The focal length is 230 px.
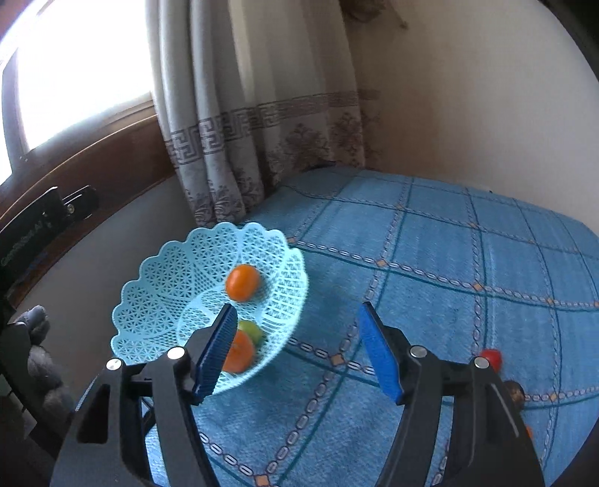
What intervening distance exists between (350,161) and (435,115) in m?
0.517

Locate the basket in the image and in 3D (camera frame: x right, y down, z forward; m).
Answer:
[157, 277], at (-0.179, 0.039, 0.256)

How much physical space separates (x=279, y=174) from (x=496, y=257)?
41.7cm

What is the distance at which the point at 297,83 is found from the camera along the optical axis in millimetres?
444

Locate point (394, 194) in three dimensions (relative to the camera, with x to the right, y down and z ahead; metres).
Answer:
(0.173, -0.093, 0.379)

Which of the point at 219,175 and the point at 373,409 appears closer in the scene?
the point at 373,409

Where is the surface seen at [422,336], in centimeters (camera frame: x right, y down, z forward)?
(11.9, 8.4, 18.5)

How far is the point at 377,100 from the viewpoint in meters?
0.844

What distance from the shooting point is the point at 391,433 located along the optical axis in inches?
4.94

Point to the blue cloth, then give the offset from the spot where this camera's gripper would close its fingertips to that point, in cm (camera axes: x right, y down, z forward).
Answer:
(431, 262), offset (16.3, -1.8, 12.1)

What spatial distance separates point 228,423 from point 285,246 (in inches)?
7.26

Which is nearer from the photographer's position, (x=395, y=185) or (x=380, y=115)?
(x=395, y=185)

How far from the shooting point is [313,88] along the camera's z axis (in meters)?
0.466

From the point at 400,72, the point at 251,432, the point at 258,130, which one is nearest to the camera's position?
the point at 251,432

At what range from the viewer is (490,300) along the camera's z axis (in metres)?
0.190

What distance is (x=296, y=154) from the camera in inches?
22.26

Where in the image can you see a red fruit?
[491, 358]

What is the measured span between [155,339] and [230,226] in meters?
0.166

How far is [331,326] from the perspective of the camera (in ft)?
0.708

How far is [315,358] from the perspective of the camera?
0.192 m
